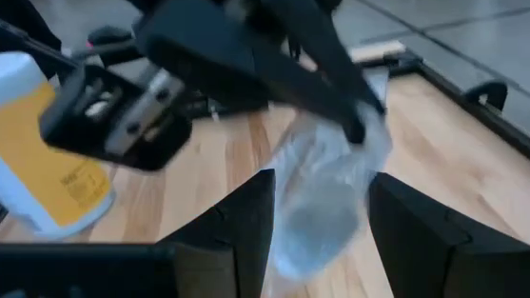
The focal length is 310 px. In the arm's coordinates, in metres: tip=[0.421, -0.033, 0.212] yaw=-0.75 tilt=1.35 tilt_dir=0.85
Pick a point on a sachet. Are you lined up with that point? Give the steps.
Sachet: pixel (322, 188)
Going straight down, the gripper lands at: (321, 180)
Error right in the image ≈ 0.000 m
Error up in the image ≈ -0.003 m
Image right, in the arm's axes = (cos(yaw), sin(yaw)) = (cos(-0.75), sin(-0.75)) = (0.732, -0.682)
Image up, in the arm's axes = (-sin(yaw), cos(yaw)) = (0.682, 0.732)
Move = error right × image right + error up × image up = 0.000 × (0.732, -0.682) + (-0.003) × (0.682, 0.732) = (-0.002, -0.002) m
Goal = tip + move = (0.421, -0.033) + (-0.002, -0.002) = (0.419, -0.035) m
Length of the move = √((-0.002)² + (-0.002)²) = 0.003 m
Lined up (within 0.02 m)? 0.003 < 0.02, so yes
